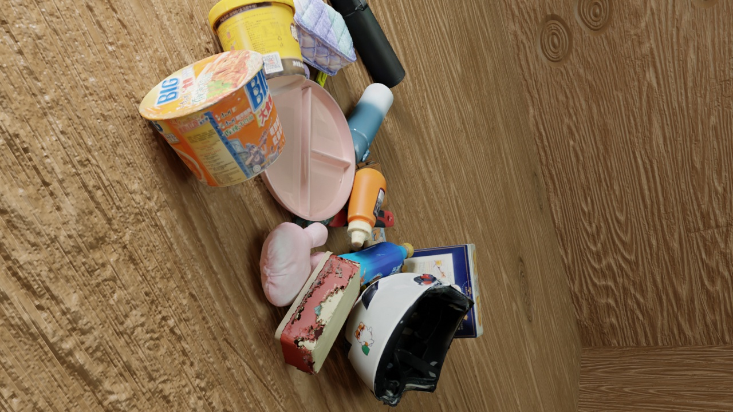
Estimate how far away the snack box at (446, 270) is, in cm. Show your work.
Opposite edges: (456, 244), (456, 338)
Actual span ≈ 18.8 cm
Span in the image = 338 − 244 = 94 px
Focal length ≈ 530 px
Distance from the camera = focal length × actual span / span in the image = 530 × 18.8 / 94 = 106.0 cm
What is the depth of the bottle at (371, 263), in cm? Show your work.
Opposite edges: (338, 256), (413, 249)
Actual span ≈ 13.7 cm
Span in the image = √((413 − 338)² + (256 − 249)²) = 75 px
Distance from the camera = focal length × actual span / span in the image = 530 × 13.7 / 75 = 96.8 cm
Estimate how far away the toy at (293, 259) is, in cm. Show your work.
Opposite edges: (321, 223), (269, 302)
Actual span ≈ 14.1 cm
Span in the image = √((321 − 269)² + (302 − 223)²) = 95 px
Distance from the camera = focal length × actual span / span in the image = 530 × 14.1 / 95 = 78.7 cm
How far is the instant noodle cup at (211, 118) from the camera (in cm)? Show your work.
Opposite edges: (139, 112), (262, 61)
Actual span ≈ 16.1 cm
Span in the image = √((262 − 139)² + (112 − 61)²) = 133 px
Distance from the camera = focal length × actual span / span in the image = 530 × 16.1 / 133 = 64.2 cm
